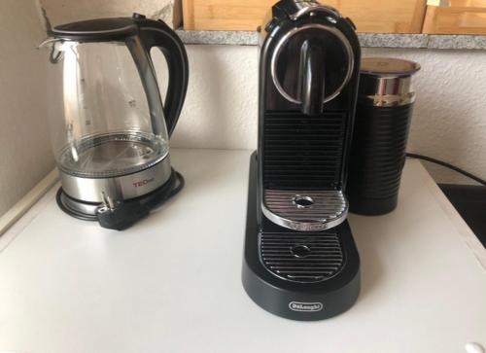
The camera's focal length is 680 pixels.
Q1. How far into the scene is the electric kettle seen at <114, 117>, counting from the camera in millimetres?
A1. 940

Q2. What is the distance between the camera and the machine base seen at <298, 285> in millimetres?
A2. 699

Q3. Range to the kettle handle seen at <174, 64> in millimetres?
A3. 871

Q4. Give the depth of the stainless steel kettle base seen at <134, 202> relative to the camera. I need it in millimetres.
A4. 849

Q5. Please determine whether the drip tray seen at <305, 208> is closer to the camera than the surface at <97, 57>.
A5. yes

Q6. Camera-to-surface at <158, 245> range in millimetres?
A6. 805

